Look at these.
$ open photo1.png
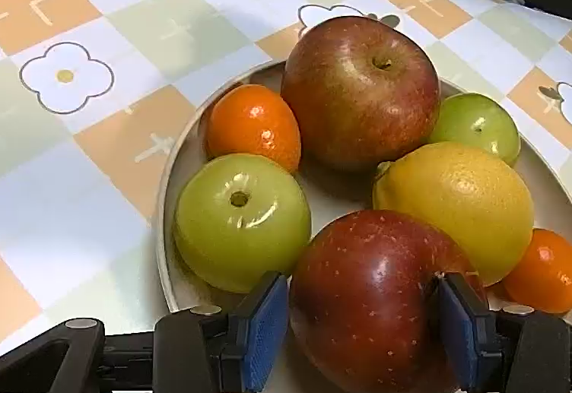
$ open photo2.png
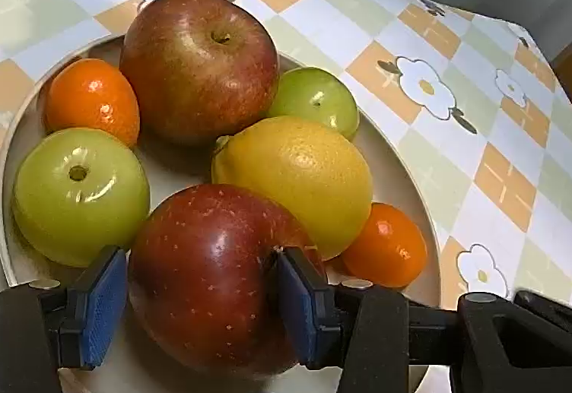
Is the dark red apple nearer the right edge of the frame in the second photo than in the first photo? no
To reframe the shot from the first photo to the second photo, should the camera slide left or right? right
